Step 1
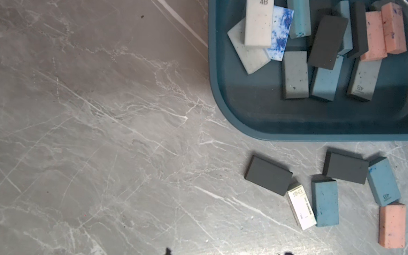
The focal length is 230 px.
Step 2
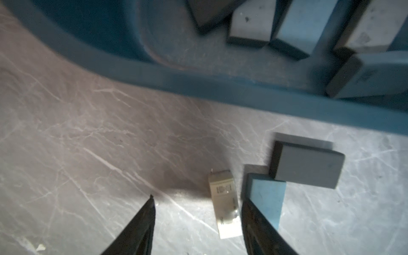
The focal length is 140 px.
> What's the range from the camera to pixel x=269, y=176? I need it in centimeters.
10.5
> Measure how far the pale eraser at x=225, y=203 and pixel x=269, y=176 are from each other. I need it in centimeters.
3.7
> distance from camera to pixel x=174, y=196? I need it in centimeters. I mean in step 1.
24.1
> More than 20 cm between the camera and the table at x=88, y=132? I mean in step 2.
No
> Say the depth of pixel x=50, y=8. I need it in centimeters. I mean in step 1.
24.4
